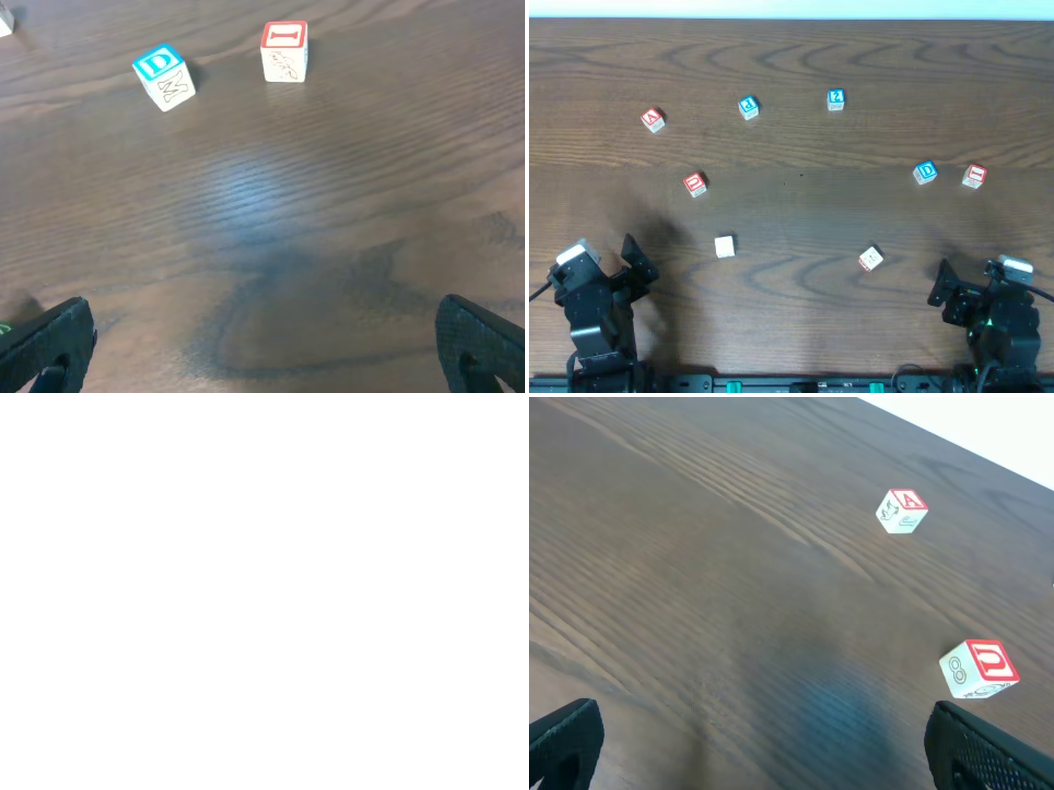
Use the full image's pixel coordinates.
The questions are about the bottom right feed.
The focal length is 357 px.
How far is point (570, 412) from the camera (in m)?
0.342
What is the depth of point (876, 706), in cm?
22.7
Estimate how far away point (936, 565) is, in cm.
32.8
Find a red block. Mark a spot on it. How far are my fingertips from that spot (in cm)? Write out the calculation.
Where the fingertips would meet: at (757, 720), depth ~ 9.5 cm
Red block: at (978, 668), depth ~ 22.9 cm
Ahead = object depth - fingertip depth = 22.9 - 9.5 = 13.4 cm
Right of the fingertips ~ 14.2 cm
Down from the fingertips ~ 1.5 cm
Total distance = sqrt(ahead**2 + right**2 + down**2) = sqrt(13.4**2 + 14.2**2 + 1.5**2) = 19.6 cm
